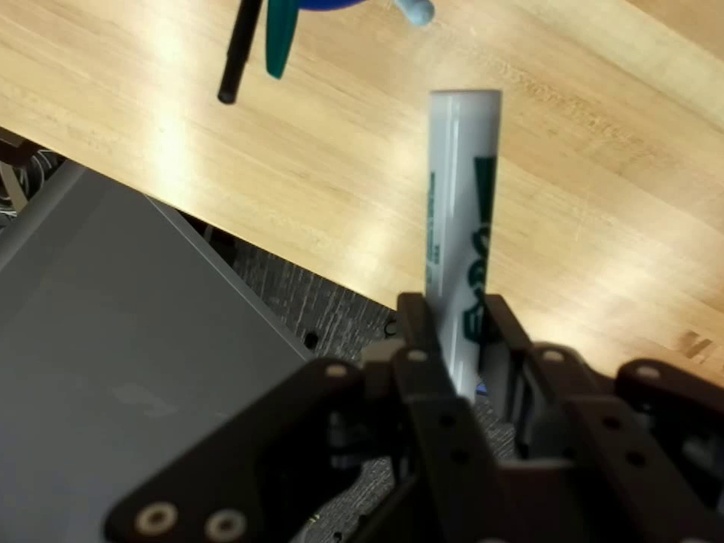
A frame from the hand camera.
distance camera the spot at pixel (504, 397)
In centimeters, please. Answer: approximately 14.4 cm
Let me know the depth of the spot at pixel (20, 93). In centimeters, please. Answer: approximately 38.8 cm
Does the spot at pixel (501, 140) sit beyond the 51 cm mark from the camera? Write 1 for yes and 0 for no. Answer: 0
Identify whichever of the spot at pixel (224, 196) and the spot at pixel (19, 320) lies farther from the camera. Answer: the spot at pixel (19, 320)
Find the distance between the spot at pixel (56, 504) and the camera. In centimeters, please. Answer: approximately 102.3 cm
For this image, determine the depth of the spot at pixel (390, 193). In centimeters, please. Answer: approximately 38.7 cm
